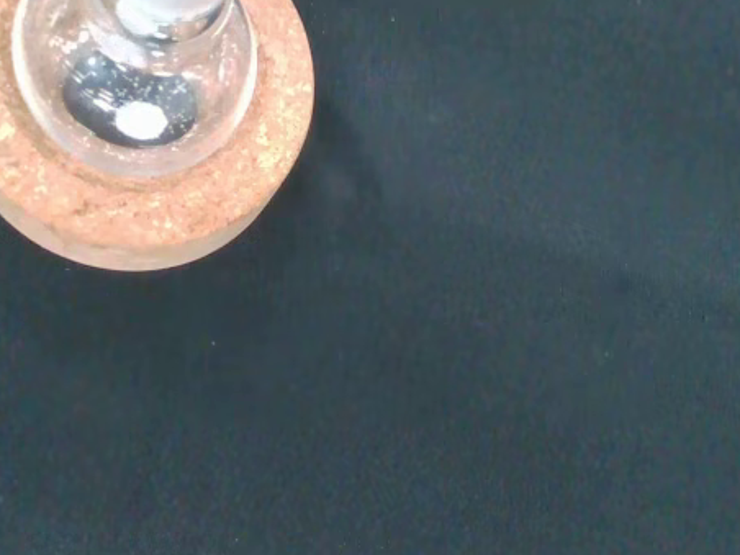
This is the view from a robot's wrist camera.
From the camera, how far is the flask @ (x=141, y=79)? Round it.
About 20 cm

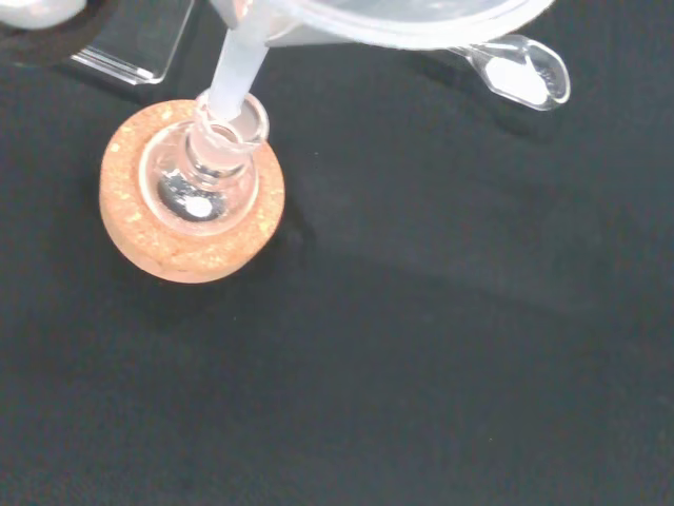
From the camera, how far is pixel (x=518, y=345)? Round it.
About 36 cm

